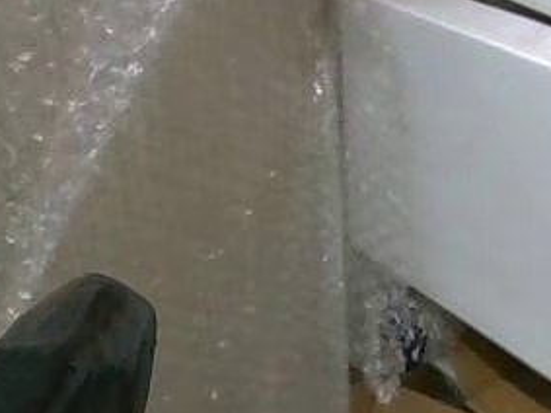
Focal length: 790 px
- Can you tell me whether the point at (x=108, y=63) or the point at (x=265, y=345) is closer to the camera?
- The point at (x=108, y=63)
- Is the point at (x=203, y=215) in excess of 7.1 inches from the lens?
- Yes
- Distance of the point at (x=187, y=121) from camera < 6 inches?
- No
- How far into the scene is the point at (x=131, y=36), counting from the camera?
- 9.1 inches
